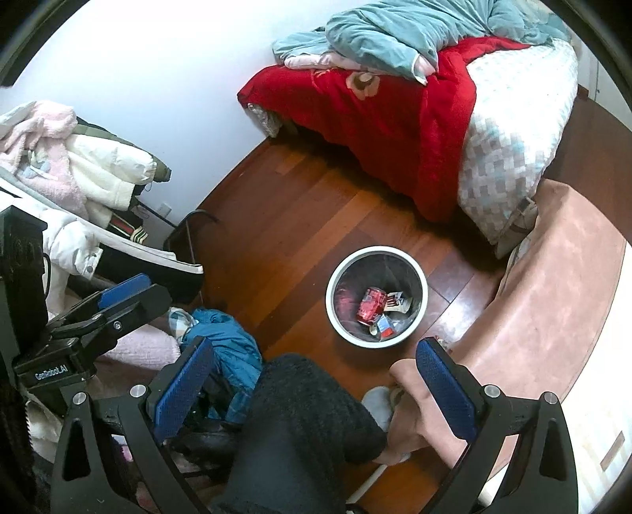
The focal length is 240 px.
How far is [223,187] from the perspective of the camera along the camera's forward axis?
5.008ft

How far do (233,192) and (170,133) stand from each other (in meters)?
0.589

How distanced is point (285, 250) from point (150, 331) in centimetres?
67.8

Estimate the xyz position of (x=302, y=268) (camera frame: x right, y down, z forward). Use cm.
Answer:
(-4.6, -0.4, 101.4)

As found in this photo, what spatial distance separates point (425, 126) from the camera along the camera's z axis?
49.2cm

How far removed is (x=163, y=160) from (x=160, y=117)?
28.0 cm

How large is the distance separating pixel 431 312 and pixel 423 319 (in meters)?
0.034

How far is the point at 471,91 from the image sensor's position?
1.232 ft

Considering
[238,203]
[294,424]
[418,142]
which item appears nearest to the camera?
[294,424]

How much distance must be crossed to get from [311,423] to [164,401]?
0.357m

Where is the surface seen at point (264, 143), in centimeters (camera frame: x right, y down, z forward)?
(-34.8, -87.9, 152.2)

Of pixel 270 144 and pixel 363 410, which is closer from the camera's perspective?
pixel 363 410

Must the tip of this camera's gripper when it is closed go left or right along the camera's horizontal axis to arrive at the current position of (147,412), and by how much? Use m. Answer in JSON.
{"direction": "left", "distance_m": 0.057}

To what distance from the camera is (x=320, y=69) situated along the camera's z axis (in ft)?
2.408

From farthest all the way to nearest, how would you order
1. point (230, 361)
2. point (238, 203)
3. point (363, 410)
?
point (238, 203) > point (230, 361) > point (363, 410)

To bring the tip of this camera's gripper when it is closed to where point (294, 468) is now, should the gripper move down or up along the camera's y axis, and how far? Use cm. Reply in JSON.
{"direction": "down", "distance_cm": 25.6}

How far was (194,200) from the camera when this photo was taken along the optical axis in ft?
4.889

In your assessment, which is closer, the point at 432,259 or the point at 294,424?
the point at 294,424

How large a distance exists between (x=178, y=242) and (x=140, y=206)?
36.3cm

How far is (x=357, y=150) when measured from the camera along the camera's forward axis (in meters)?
0.841

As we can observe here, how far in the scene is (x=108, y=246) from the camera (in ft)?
1.811

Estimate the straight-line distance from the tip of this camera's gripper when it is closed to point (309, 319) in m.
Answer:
0.795

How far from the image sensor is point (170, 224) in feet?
4.359

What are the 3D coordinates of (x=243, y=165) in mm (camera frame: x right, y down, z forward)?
(-487, -720, 1534)

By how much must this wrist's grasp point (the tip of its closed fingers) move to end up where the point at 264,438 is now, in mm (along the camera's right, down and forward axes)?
(-80, 230, 182)

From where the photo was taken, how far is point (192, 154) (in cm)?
127.9
